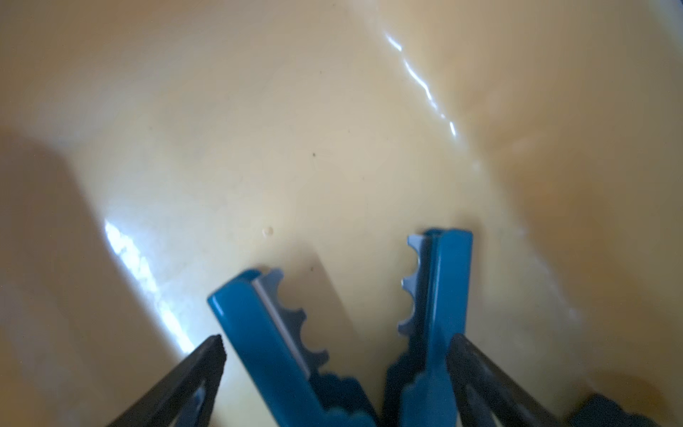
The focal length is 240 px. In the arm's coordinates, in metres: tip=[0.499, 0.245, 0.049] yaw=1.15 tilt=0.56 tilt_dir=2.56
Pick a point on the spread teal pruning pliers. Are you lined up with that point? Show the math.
Spread teal pruning pliers: at (266, 333)
Spot straight below the gripper: (333, 324)
Gap right in the picture ≈ -0.027 m
Gap up in the picture ≈ 0.009 m (as if seen from straight overhead; perspective puts the point's pixel below the landing spot)
Picture right, in the arm's axes = (cos(yaw), sin(yaw)) = (cos(1.15), sin(1.15)) = (0.408, 0.913)
Picture up, in the arm's axes = (-sin(yaw), cos(yaw)) = (-0.913, 0.408)
Move = gap right × picture right + gap up × picture up = -0.027 × (0.408, 0.913) + 0.009 × (-0.913, 0.408) = (-0.019, -0.021) m
Target = tip + move = (0.499, 0.245) + (-0.019, -0.021) = (0.480, 0.224) m
Length of the move = √((-0.019)² + (-0.021)²) = 0.028 m
Lined up (within 0.02 m)? 0.028 ≥ 0.02, so no
